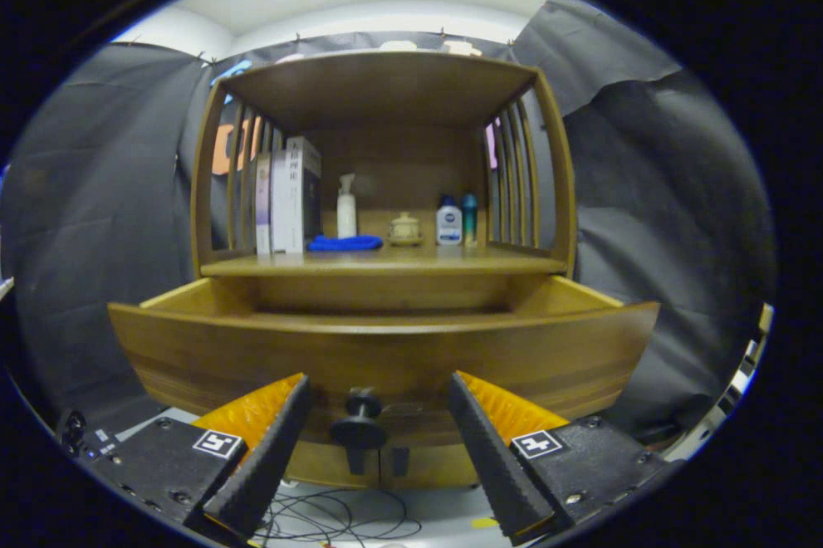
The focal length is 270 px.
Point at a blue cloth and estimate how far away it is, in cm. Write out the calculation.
Position in the image: (364, 242)
Edges: (310, 243), (382, 243)
Size in the image = 382 - 310 = 72 px
True size: about 14.7 cm
Distance from the camera = focal length * true size / size in the image = 270 * 14.7 / 72 = 55.1 cm
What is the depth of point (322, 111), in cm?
49.3
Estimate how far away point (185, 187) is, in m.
0.918
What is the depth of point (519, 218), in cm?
45.0
